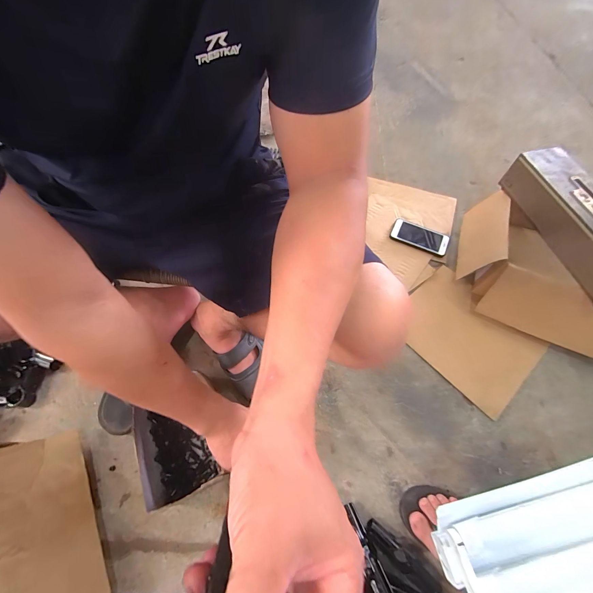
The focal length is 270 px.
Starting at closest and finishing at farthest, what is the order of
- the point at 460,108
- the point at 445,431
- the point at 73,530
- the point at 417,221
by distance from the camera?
the point at 73,530 < the point at 445,431 < the point at 417,221 < the point at 460,108

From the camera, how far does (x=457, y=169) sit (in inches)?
39.10

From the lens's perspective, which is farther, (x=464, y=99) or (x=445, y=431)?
(x=464, y=99)

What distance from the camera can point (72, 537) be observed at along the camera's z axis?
0.45m

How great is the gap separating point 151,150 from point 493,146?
1269 mm

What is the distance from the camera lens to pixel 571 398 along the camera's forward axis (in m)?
0.61

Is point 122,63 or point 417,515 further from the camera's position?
point 417,515

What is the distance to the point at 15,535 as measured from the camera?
16.02 inches

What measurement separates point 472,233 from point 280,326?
2.494 feet

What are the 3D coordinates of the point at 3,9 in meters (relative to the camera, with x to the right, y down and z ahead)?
(-0.163, -0.160, 0.152)

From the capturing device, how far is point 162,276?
517mm

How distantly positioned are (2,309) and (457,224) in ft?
3.27

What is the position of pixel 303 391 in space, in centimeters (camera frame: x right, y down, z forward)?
(0.5, 6.7, 19.4)

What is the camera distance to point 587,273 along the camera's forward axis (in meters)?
0.57

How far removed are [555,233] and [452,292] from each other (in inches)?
9.41

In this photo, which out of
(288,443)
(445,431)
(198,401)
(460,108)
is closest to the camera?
(288,443)

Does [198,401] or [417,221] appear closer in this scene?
[198,401]

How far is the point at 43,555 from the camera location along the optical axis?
41.3cm

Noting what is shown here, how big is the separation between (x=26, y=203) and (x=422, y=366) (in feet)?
2.29

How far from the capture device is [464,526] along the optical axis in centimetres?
34.5

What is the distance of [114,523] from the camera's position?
0.50m

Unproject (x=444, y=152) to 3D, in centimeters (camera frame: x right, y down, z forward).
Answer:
(56.6, -55.4, 104.6)
